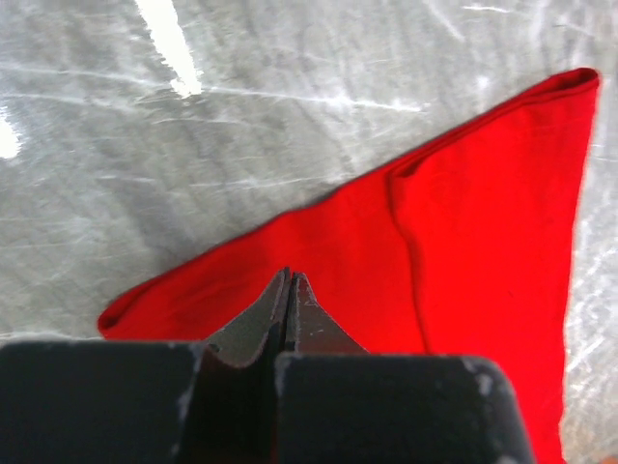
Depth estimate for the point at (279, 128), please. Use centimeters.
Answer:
approximately 16.1 cm
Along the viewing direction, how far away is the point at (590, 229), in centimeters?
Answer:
approximately 31.5 cm
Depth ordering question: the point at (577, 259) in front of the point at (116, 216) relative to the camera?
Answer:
no
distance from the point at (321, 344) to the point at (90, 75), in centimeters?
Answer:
approximately 11.7 cm
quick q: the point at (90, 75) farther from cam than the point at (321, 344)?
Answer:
yes
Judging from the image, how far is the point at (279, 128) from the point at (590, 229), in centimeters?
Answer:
approximately 29.7 cm
